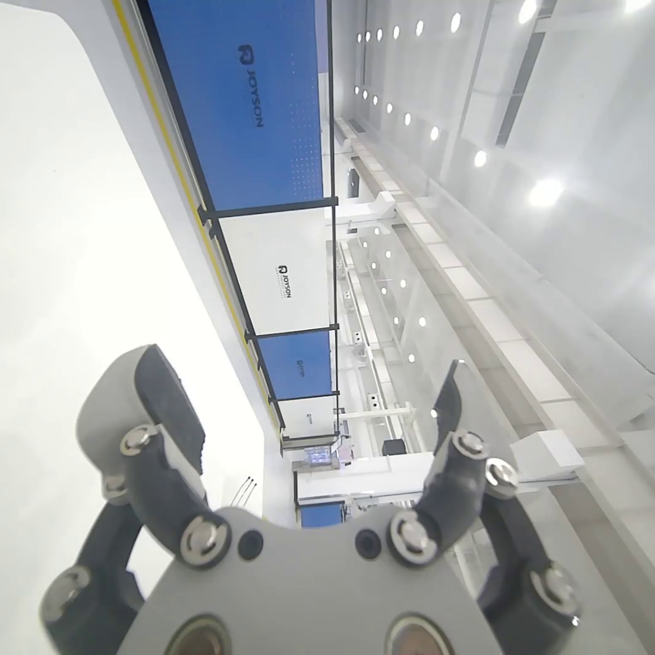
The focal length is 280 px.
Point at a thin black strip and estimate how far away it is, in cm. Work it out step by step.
Position in the image: (332, 201)
Endpoints: (206, 215), (338, 200)
Span in pixels = sqrt((338 - 206)^2 + (215 - 200)^2) = 133 px
Actual span ≈ 89.9 cm
Depth = focal length * actual span / span in pixels = 280 * 89.9 / 133 = 189.3 cm
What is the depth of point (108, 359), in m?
0.282
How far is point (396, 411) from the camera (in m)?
5.472
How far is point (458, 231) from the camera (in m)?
4.339
